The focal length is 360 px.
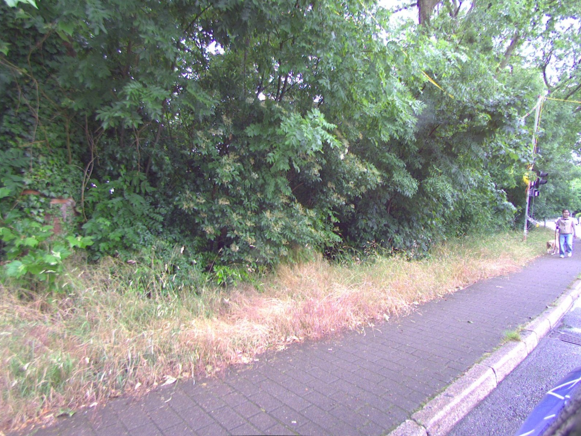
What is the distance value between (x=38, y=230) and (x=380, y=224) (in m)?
6.90

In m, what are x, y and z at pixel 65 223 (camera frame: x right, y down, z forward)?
(-2.54, 0.06, 3.92)

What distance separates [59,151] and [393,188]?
5.47 m

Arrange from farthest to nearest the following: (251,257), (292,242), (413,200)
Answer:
(413,200) > (292,242) > (251,257)

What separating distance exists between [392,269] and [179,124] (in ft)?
13.9

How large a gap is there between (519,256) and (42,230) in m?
11.5

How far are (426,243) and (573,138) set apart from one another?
78.2 ft

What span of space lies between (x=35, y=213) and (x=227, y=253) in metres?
2.26

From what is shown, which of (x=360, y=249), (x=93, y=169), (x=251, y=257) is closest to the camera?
(x=93, y=169)

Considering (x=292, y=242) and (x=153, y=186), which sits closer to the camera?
(x=153, y=186)

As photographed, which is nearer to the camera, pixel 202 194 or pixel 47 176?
pixel 47 176

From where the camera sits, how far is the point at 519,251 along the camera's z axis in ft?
34.6

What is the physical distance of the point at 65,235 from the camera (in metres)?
3.91

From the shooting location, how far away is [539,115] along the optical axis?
16.4m

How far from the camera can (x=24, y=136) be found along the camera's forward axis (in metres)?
3.67

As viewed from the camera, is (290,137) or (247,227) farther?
(247,227)

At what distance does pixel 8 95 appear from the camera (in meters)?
3.66

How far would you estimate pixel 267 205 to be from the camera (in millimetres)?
5379

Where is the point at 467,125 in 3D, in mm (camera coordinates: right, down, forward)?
(3603, -1820, 7549)

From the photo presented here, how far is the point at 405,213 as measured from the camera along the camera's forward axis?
10.3m

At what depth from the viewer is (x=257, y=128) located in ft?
14.4

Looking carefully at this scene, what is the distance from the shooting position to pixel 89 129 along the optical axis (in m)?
4.46

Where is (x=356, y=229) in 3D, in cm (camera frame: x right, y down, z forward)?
(152, 25, 848)
